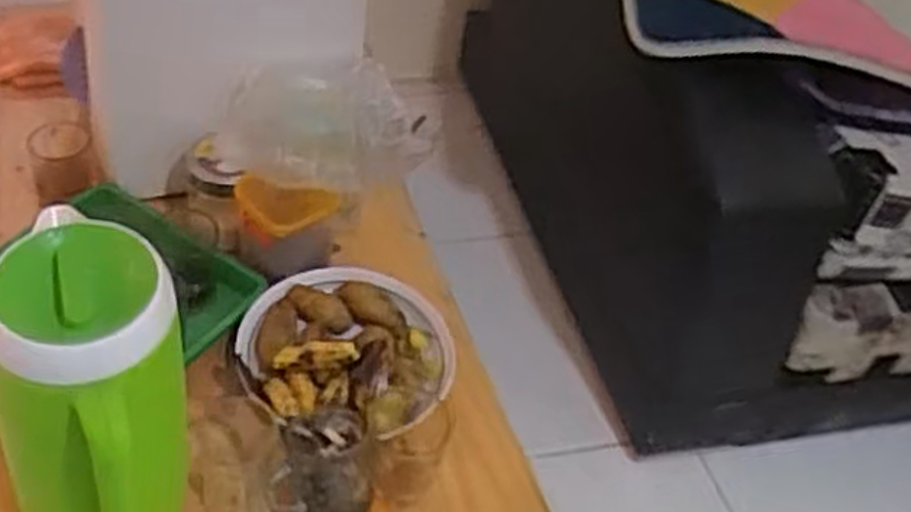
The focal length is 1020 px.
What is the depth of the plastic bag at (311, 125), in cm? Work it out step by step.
Endpoints: (213, 143), (433, 124)
Actual size ≈ 23.7 cm
Apparent size = √((433 - 213)² + (143 - 124)²) = 221 px
Distance from the camera = focal length × actual size / apparent size = 1020 × 23.7 / 221 = 109.4 cm
